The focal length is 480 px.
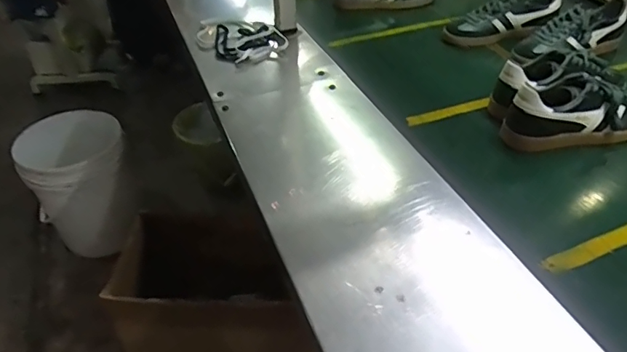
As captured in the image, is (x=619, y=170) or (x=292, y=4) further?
(x=292, y=4)

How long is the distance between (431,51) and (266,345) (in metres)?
0.78

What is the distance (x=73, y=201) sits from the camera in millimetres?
1339

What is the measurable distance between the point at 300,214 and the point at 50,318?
1.03 m

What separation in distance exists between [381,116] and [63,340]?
42.17 inches

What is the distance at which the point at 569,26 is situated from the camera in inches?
38.47

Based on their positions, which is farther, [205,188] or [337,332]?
[205,188]

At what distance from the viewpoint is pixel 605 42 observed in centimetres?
99.8

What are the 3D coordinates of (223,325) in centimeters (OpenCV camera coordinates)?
(-17.8, 29.7, 95.1)

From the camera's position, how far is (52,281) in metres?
1.35

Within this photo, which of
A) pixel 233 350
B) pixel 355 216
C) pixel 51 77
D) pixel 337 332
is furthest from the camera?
pixel 51 77

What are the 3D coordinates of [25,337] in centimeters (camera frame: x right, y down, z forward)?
(-78.6, 44.1, 130.5)

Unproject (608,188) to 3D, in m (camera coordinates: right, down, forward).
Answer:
(0.514, 0.021, 0.834)

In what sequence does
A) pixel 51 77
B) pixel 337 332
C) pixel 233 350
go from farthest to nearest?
pixel 51 77 → pixel 233 350 → pixel 337 332

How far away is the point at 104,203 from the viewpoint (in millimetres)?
1397

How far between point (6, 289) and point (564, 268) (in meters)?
1.44

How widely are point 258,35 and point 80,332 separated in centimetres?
91.7

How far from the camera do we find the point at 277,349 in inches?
38.92

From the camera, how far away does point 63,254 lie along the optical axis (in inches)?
57.65

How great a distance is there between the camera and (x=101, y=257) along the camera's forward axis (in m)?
1.44

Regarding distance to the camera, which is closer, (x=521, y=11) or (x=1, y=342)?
(x=521, y=11)

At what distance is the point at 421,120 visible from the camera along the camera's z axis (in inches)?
33.53

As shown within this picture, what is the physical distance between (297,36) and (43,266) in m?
0.97
